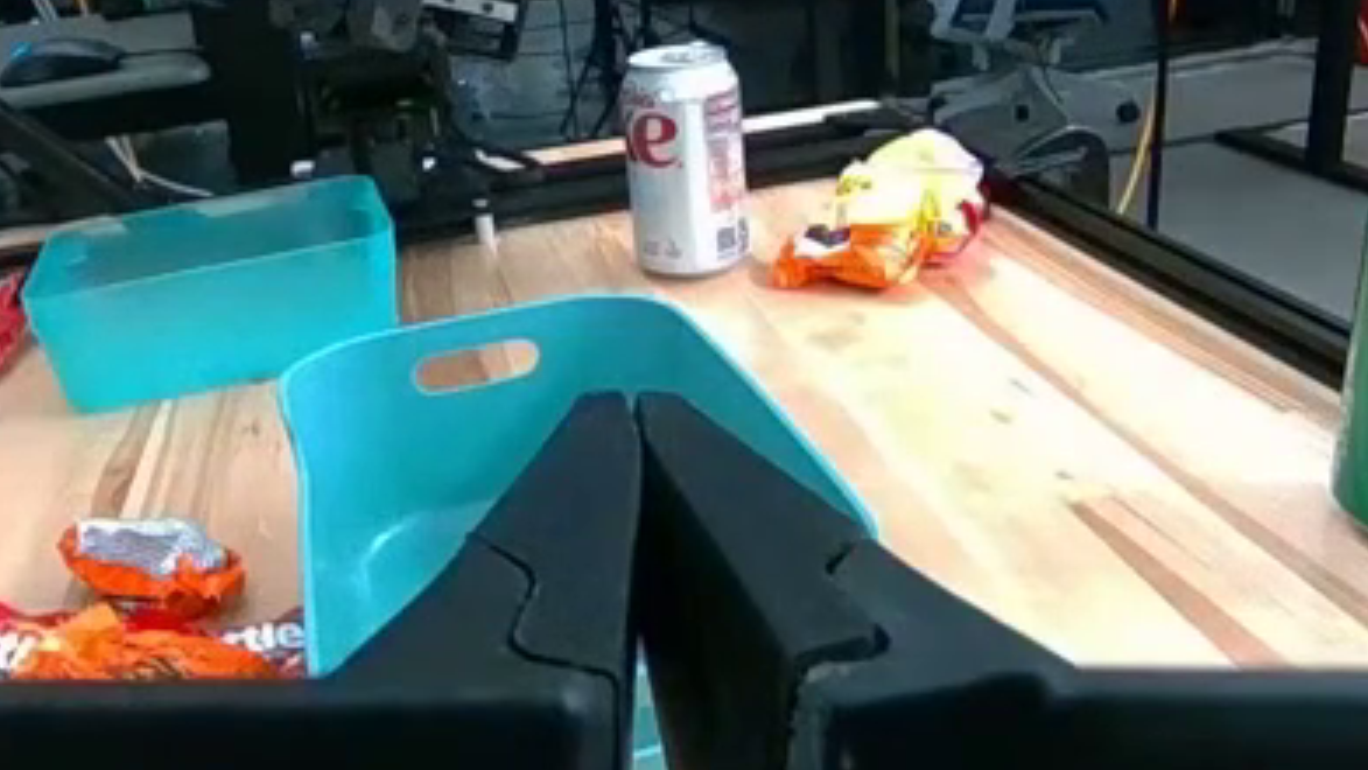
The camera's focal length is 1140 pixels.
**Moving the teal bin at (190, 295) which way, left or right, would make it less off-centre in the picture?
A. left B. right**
B.

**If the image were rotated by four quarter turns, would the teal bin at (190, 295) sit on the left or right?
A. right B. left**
B.

